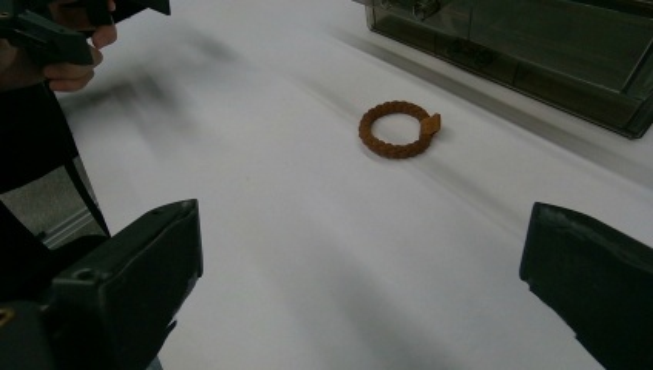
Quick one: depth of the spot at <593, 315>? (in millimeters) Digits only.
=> 72
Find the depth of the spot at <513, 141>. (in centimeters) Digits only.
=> 21.6
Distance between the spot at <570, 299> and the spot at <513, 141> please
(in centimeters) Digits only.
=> 16.3
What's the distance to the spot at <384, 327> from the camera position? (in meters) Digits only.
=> 0.168
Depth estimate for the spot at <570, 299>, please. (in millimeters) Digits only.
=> 77
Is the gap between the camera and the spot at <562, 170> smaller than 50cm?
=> Yes
